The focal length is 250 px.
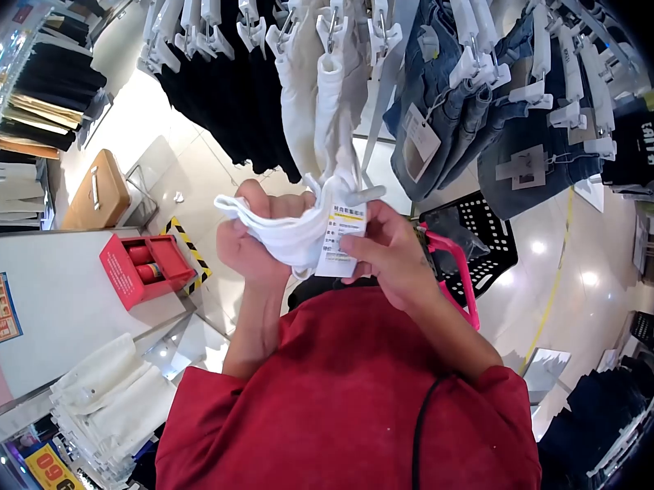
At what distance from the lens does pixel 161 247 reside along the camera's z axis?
1295mm

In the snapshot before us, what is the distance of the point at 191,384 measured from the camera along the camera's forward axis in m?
0.272

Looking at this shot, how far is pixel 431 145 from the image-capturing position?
313mm

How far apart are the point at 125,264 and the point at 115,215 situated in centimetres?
43.9

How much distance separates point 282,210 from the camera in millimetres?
221

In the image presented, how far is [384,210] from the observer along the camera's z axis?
26.7 centimetres

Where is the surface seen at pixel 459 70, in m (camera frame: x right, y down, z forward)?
(0.138, -0.176, 0.181)

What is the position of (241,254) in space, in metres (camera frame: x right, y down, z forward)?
(-0.082, 0.009, 0.230)

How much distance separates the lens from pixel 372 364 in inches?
10.75

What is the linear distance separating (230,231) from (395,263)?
15.8 centimetres

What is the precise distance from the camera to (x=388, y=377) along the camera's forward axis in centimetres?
24.8

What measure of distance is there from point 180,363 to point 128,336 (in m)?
0.958

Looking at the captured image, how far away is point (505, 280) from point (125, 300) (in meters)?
2.321

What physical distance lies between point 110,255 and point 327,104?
54.25 inches

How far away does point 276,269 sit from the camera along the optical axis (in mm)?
261

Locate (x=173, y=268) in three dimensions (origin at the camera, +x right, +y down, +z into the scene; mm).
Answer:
(-903, 137, 1284)

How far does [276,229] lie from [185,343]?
1.847 meters

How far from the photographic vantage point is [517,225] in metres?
1.392
